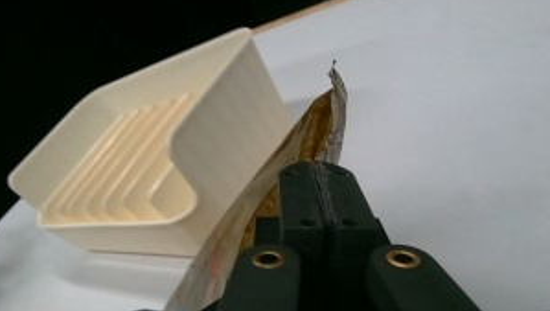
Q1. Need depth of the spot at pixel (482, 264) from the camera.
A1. The depth is 17.3 cm.

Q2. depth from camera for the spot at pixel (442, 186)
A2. About 21.5 cm from the camera.

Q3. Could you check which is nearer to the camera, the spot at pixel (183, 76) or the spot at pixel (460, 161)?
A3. the spot at pixel (460, 161)

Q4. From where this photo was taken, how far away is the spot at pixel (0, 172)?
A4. 113.6 cm from the camera.

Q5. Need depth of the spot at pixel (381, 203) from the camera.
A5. 22.8 cm, roughly.

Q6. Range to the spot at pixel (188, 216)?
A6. 22.4 cm.

